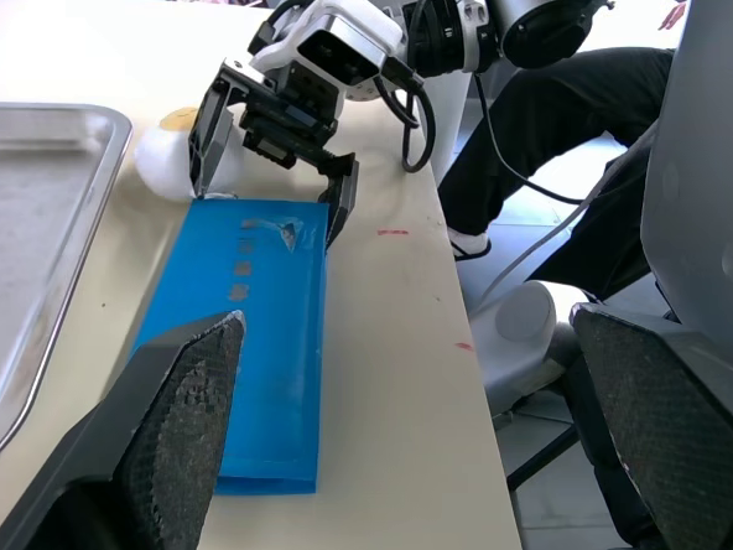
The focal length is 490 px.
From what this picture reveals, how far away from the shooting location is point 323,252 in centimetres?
26.6

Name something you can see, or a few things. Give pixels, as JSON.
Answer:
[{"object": "pack", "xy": [245, 349]}]

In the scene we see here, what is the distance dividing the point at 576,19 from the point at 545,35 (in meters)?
0.021

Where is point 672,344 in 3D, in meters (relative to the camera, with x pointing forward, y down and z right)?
(0.073, 0.011, 0.046)

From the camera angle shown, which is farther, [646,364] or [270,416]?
[270,416]

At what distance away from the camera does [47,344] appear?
0.218 metres

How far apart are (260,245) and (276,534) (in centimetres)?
14.3

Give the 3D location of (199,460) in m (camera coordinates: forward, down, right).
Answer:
(0.077, 0.030, -0.027)

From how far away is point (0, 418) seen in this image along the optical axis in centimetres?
19.0

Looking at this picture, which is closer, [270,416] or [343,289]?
[270,416]

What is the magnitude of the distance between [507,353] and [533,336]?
1.29 inches

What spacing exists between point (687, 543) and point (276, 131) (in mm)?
289

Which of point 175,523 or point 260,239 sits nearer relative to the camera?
point 175,523

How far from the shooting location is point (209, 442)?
8.2cm

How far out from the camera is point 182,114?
12.23 inches

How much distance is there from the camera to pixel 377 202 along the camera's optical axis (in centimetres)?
34.2

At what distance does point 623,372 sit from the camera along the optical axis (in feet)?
0.275

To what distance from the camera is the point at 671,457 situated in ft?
0.233
